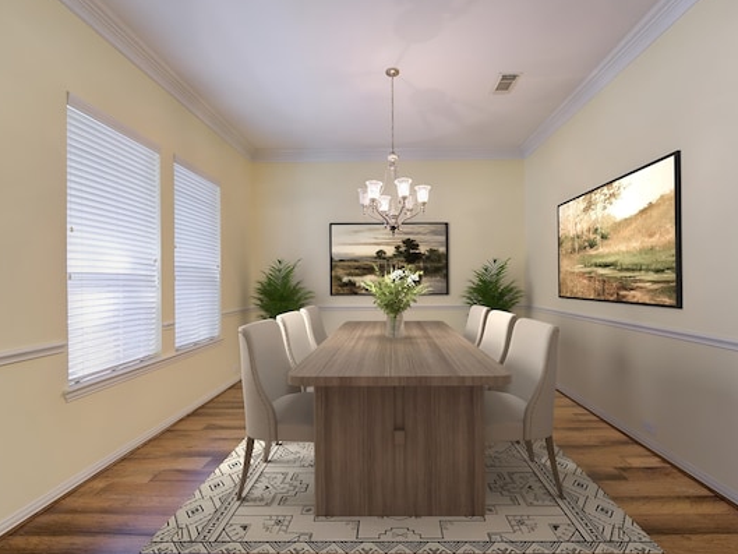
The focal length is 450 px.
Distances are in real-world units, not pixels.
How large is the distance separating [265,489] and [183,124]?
3.22 m

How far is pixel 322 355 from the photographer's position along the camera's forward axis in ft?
8.21

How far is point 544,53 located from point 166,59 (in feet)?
9.65

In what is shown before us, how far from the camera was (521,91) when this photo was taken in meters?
4.10

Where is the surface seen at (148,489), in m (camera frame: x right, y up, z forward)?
(-1.27, -1.22, 2.63)

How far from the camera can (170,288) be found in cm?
386

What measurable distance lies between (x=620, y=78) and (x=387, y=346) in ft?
9.20

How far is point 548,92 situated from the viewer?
414 centimetres

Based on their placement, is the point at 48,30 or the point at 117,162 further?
the point at 117,162

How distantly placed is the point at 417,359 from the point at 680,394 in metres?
1.76

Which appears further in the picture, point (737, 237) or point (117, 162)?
point (117, 162)

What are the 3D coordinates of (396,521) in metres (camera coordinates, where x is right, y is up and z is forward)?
(0.14, -1.20, 2.20)

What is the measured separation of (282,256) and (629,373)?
426 centimetres

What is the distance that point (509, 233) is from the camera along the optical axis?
19.5 ft

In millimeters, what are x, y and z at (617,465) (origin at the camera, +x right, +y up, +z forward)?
(1586, -1202, 2814)

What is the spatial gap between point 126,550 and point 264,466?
0.98m

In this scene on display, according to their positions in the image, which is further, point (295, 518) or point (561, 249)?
point (561, 249)

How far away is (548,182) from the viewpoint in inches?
198

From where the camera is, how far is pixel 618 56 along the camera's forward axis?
3389 millimetres

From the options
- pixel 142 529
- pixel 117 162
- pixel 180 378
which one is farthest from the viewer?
pixel 180 378

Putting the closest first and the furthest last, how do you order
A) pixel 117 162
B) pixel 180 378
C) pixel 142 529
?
pixel 142 529
pixel 117 162
pixel 180 378

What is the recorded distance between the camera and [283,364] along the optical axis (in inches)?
112

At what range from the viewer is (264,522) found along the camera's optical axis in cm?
224
